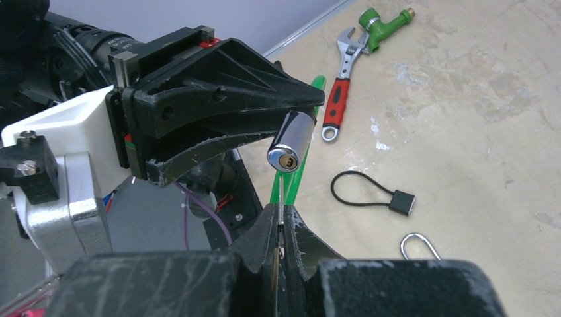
### Of point x=488, y=105 and point x=163, y=139, which sits deeper in the scene?
Farther: point x=488, y=105

### distance from camera to point x=112, y=105?
Looks like 14.0 centimetres.

### Tell me if point x=206, y=135 is farther away than point x=206, y=170. Yes or no?
No.

### please estimate depth for point x=278, y=65
64.1 centimetres from the camera.

### Does point x=475, y=105 sit beyond the 20 centimetres mark from the camera? Yes or no?
Yes.

### Give an estimate of the distance between point x=163, y=139 and point x=206, y=170.
31.1 centimetres or so.

